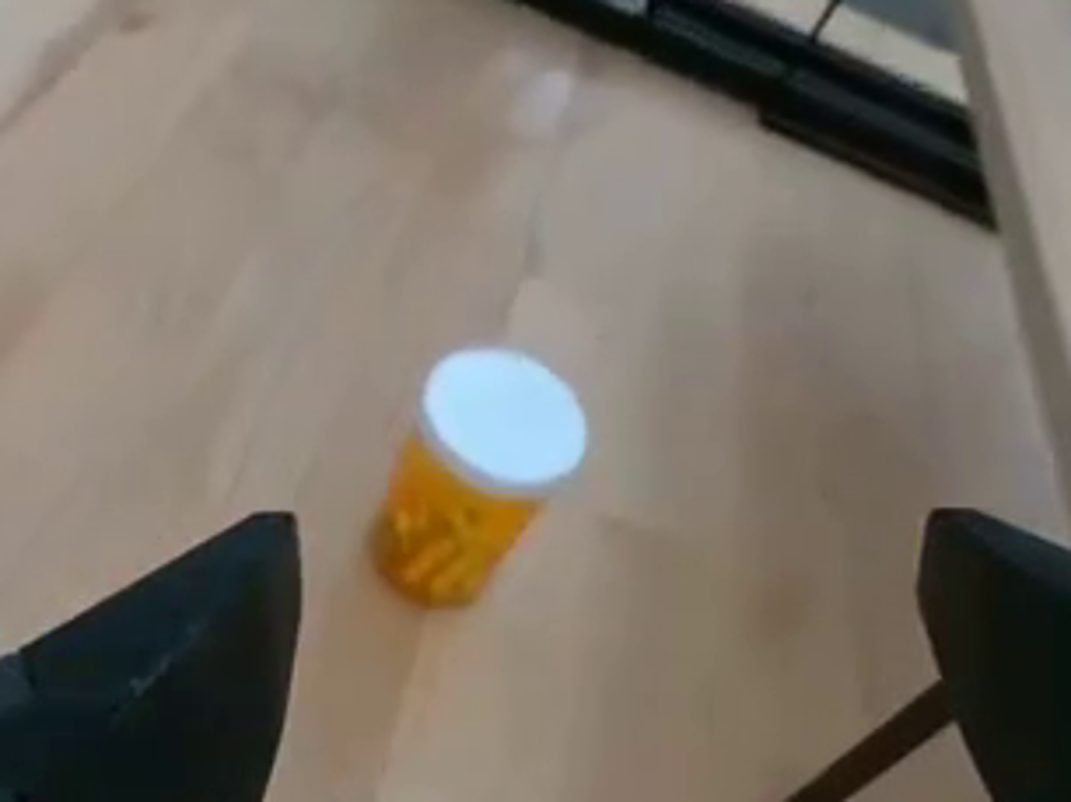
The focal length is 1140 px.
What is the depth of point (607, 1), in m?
0.58
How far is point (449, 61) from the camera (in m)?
0.53
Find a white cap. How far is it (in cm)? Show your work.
Position in the image: (505, 422)
Opposite edges: (421, 422), (586, 422)
Apparent span = 586 − 421 = 165 px
Physical span ≈ 4.5 cm
Distance = focal length × physical span ÷ apparent span = 1140 × 4.5 ÷ 165 = 31.1 cm
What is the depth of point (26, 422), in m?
0.32
